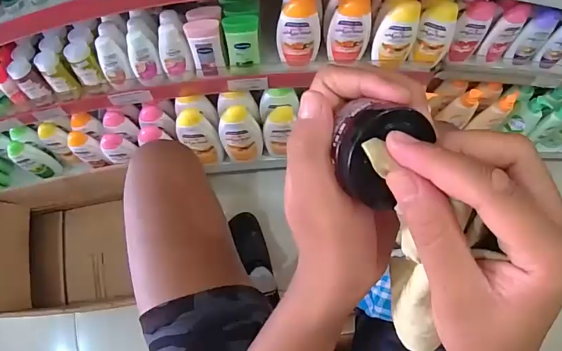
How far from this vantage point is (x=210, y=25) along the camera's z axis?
0.62 m

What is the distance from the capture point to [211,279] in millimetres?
434

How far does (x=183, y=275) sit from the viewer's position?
0.43 meters

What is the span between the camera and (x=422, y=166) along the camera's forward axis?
0.525 feet

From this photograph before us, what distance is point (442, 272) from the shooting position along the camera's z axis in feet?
0.53

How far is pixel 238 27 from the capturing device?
2.094ft

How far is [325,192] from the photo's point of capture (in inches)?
7.48
